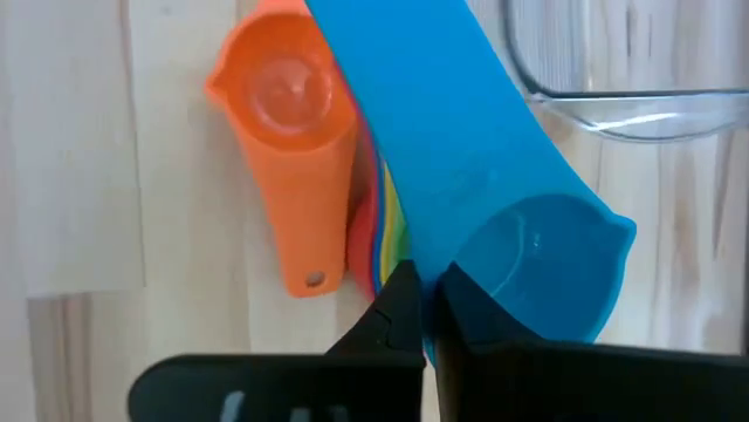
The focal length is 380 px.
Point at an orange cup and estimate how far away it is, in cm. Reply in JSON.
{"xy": [276, 88], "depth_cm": 17.1}
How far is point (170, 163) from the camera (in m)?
0.169
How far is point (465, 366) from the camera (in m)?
0.064
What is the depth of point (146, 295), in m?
0.169
